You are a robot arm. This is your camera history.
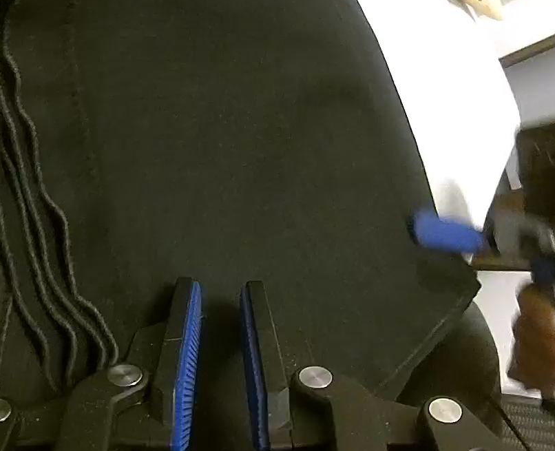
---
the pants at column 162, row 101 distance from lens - 5.6 inches
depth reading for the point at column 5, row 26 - 3.9 inches
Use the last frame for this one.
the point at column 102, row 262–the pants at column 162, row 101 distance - 2.4 inches
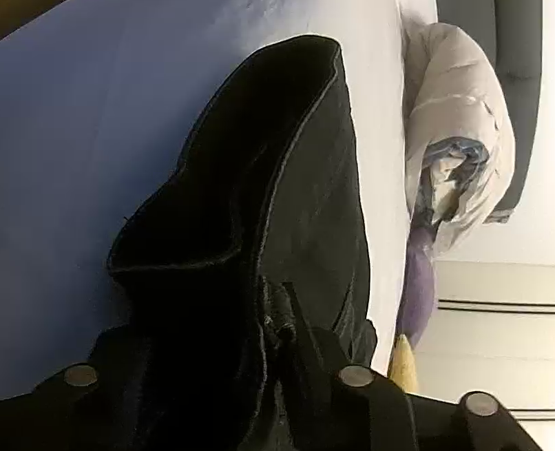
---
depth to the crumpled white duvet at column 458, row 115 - 44.3 inches
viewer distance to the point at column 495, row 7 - 67.9 inches
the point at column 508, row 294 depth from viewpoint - 119.5 inches
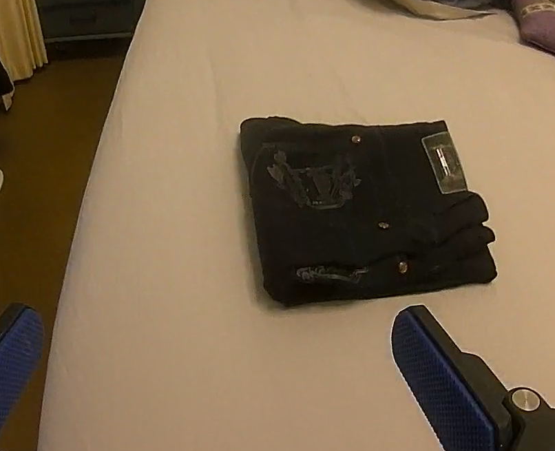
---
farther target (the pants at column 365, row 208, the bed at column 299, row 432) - the pants
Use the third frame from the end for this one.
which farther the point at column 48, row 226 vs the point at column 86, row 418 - the point at column 48, row 226
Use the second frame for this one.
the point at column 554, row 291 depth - 115.9 inches
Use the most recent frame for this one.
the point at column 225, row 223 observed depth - 17.6 inches
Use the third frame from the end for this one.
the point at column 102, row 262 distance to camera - 4.5 inches
